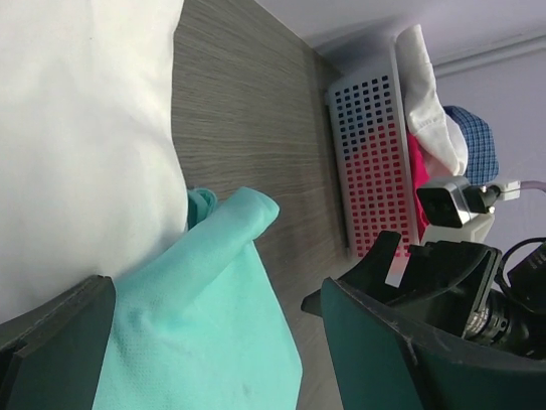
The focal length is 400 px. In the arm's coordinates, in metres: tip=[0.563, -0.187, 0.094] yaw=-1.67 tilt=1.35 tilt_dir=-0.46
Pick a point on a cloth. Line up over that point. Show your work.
Cloth: at (198, 386)
Going straight down, the gripper lands at: (150, 289)
Gap right in the picture ≈ 0.046 m
Gap up in the picture ≈ -0.043 m
Picture right, in the arm's axes = (cos(yaw), sin(yaw)) = (cos(-1.67), sin(-1.67)) = (-0.099, -0.995)
Picture up, in the arm's axes = (-sin(yaw), cos(yaw)) = (0.995, -0.099)
Move = gap right × picture right + gap up × picture up = 0.046 × (-0.099, -0.995) + (-0.043) × (0.995, -0.099) = (-0.047, -0.042) m
New position = tip + move = (0.563, -0.187) + (-0.047, -0.042) = (0.516, -0.229) m
Length of the move = √((-0.047)² + (-0.042)²) = 0.063 m
Lined up before moving (within 0.02 m)? 0.063 ≥ 0.02, so no
